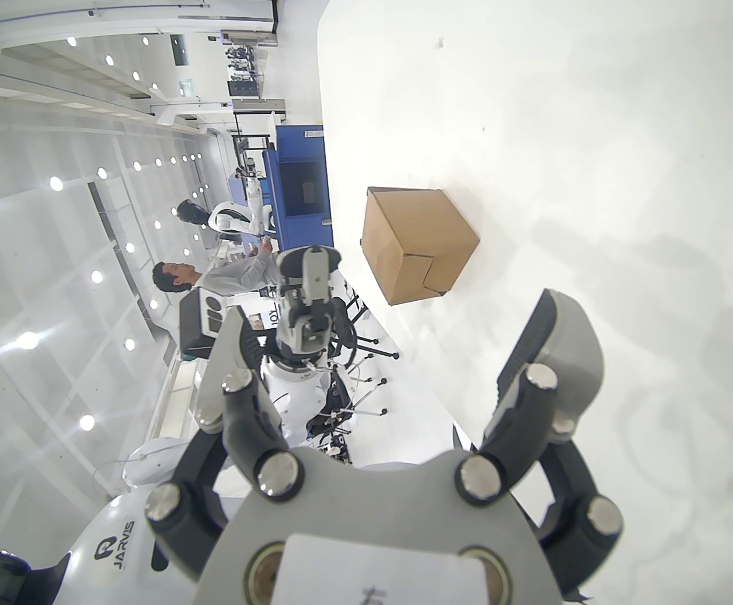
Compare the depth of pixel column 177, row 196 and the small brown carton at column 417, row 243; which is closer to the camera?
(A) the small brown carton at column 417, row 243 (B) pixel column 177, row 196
A
